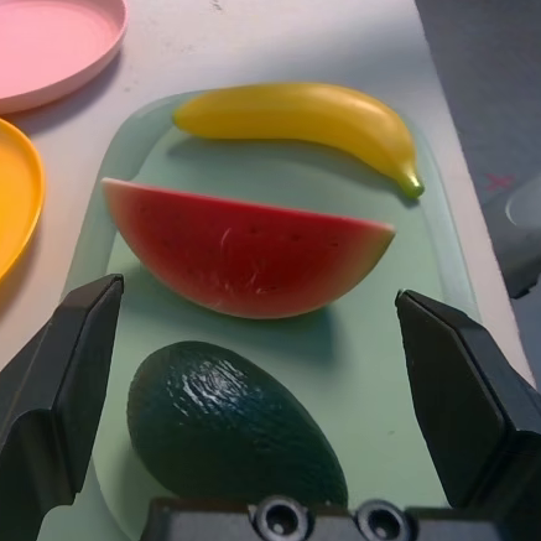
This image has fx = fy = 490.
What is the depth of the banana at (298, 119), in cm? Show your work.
Physical size ≈ 13.3 cm
Edge pixels: (205, 93), (414, 152)
Size in the image = √((414 − 205)² + (152 − 93)²) = 217 px
Depth = focal length × physical size ÷ size in the image = 490 × 13.3 ÷ 217 = 30.0 cm
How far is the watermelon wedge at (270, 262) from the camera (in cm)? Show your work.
Physical size ≈ 10.5 cm
Edge pixels: (125, 239), (363, 278)
Size in the image = √((363 − 125)² + (278 − 239)²) = 241 px
Depth = focal length × physical size ÷ size in the image = 490 × 10.5 ÷ 241 = 21.3 cm
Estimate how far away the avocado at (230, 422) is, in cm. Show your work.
Physical size ≈ 6.4 cm
Edge pixels: (127, 420), (315, 425)
Size in the image = √((315 − 127)² + (425 − 420)²) = 188 px
Depth = focal length × physical size ÷ size in the image = 490 × 6.4 ÷ 188 = 16.7 cm
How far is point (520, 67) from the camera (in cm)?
144.0
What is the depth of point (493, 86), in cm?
140.8
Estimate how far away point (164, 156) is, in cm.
32.1
